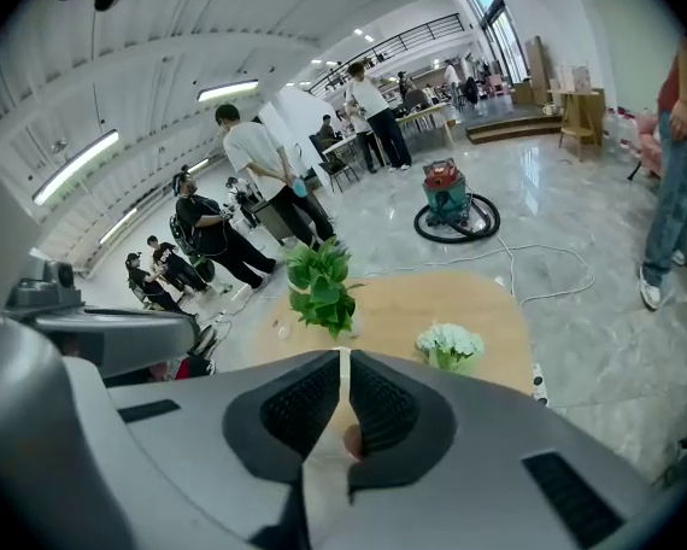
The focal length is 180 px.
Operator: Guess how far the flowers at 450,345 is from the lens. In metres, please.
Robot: 0.315 m
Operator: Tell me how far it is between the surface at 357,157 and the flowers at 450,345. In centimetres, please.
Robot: 429.9 cm
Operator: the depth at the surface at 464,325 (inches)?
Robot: 15.6 in
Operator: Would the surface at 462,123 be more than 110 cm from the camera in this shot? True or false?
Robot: True
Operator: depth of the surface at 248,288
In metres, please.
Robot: 2.376 m
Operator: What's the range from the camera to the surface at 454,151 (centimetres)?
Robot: 214.0 cm
